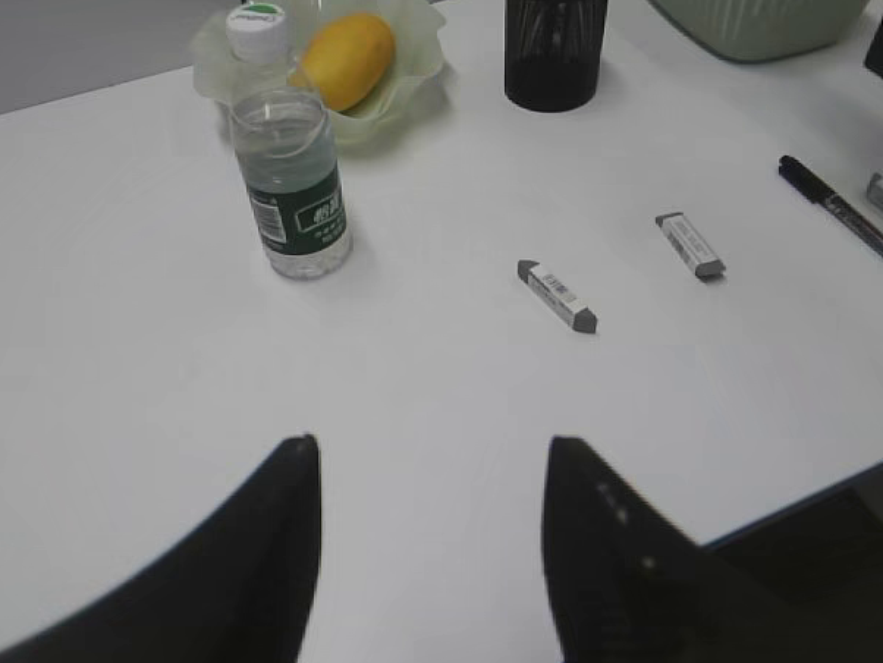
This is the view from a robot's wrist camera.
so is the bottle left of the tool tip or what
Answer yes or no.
Yes.
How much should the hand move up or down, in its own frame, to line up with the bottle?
You need 0.017 m up.
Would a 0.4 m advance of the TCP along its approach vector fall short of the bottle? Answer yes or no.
No.
